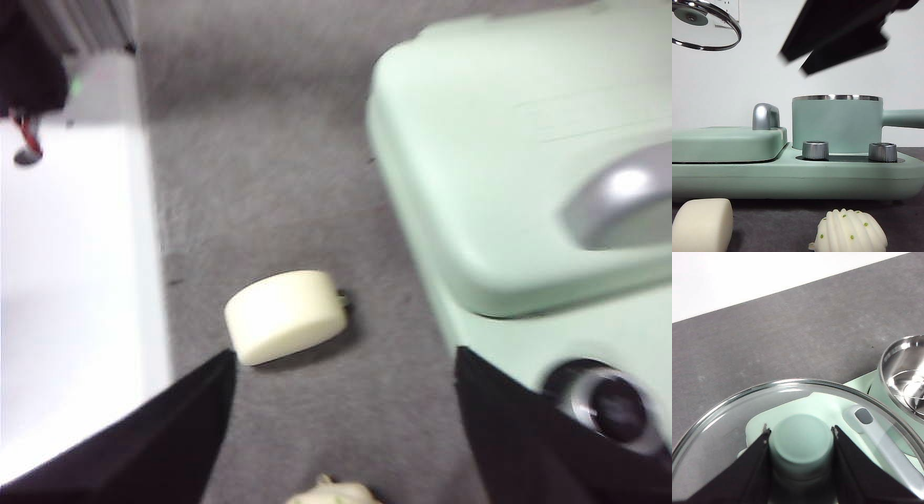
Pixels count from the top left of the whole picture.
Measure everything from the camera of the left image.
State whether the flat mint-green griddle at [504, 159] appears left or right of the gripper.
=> right
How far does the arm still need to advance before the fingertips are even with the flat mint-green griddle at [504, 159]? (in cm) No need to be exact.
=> 12 cm
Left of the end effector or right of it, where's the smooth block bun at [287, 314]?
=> left
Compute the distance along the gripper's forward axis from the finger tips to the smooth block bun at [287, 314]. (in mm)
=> 110 mm
